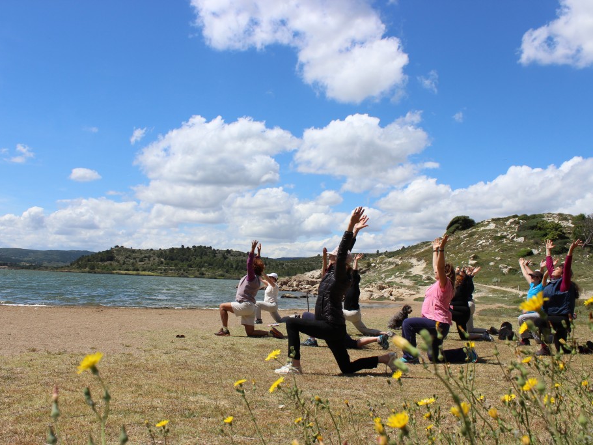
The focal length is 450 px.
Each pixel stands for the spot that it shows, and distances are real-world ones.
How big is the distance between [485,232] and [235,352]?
60.4m

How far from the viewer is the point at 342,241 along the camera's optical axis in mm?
5456

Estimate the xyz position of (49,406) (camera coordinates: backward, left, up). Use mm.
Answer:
(-4362, 2424, -1811)

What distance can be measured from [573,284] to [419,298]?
97.5ft

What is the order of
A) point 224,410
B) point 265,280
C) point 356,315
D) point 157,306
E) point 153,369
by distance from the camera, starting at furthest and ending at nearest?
point 157,306 > point 265,280 > point 356,315 > point 153,369 > point 224,410

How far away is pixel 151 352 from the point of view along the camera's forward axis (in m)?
7.70

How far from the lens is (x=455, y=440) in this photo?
3267mm

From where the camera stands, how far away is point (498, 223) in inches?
2538

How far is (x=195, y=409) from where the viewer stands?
435cm

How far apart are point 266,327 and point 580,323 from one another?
27.2 feet

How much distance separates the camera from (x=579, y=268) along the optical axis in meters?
36.1

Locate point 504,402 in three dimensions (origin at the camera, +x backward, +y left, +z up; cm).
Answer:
(-226, -104, -90)

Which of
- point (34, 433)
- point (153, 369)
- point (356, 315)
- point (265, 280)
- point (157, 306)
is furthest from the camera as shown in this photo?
point (157, 306)

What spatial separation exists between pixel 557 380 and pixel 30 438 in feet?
13.5

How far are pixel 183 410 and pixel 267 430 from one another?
100cm

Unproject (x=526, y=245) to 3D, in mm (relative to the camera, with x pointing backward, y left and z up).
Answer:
(-49752, -25233, -2520)

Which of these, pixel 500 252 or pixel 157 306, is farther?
pixel 500 252

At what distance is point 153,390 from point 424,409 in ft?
9.56

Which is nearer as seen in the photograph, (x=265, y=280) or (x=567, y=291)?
(x=567, y=291)

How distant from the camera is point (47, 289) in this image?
129 ft

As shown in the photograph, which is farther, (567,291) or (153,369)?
(567,291)

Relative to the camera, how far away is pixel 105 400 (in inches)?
51.9

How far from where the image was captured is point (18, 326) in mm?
11332
